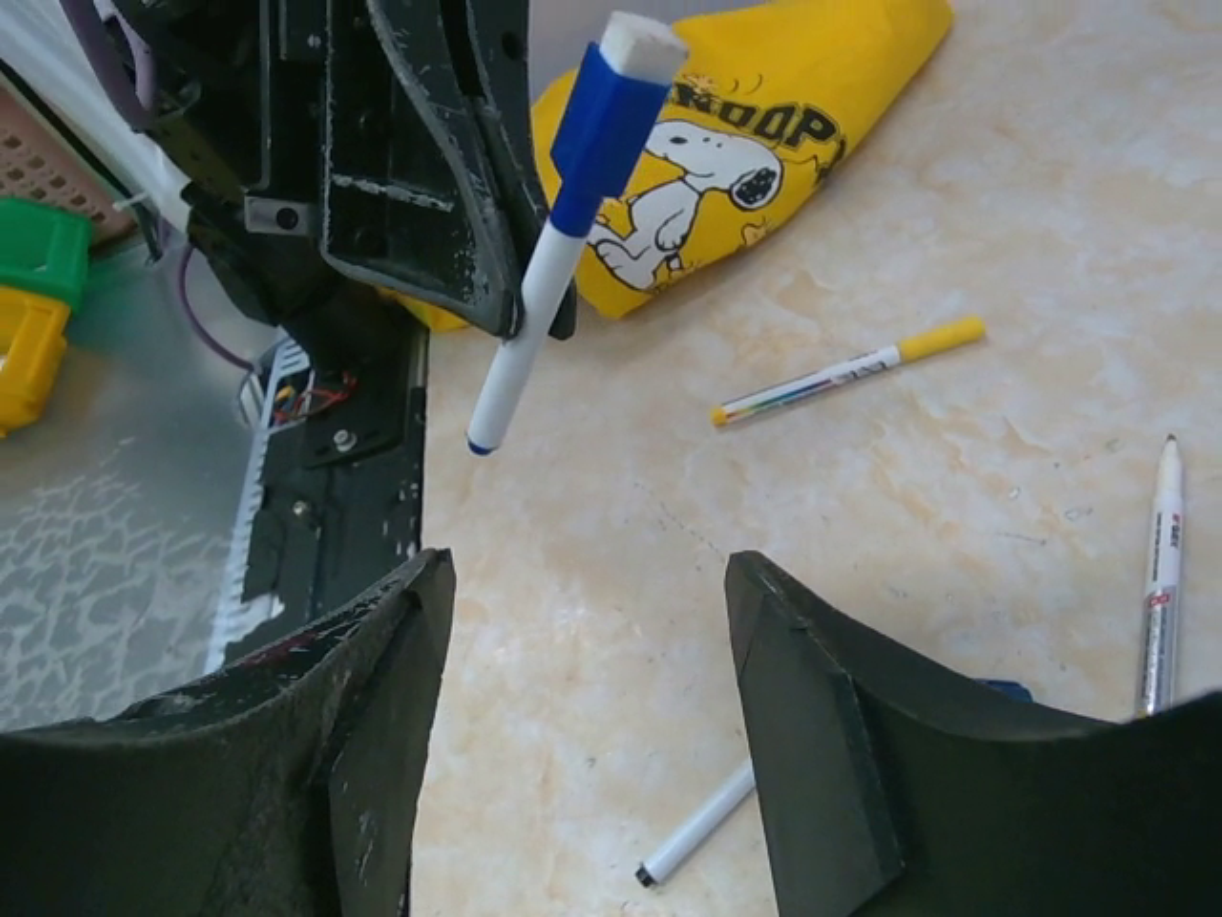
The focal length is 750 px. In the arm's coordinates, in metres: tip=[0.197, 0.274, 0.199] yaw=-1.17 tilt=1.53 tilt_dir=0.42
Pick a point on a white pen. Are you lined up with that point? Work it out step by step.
White pen: at (1156, 692)
Where the gripper would land if lowered vertically: (737, 793)
Offset right in the image ≈ 0.151 m
Offset up in the image ≈ 0.021 m
Image right, in the arm's axes = (cos(yaw), sin(yaw)) = (cos(-1.17), sin(-1.17)) = (0.390, -0.921)
Image up, in the arm's axes = (-sin(yaw), cos(yaw)) = (0.921, 0.390)
Move = offset right × image right + offset up × image up = 0.151 × (0.390, -0.921) + 0.021 × (0.921, 0.390) = (0.078, -0.131) m
Target = tip + move = (0.197, 0.274) + (0.078, -0.131) = (0.275, 0.143) m
Distance to move = √(0.078² + (-0.131)²) = 0.152 m
Lined up (within 0.02 m)? 0.152 ≥ 0.02, so no
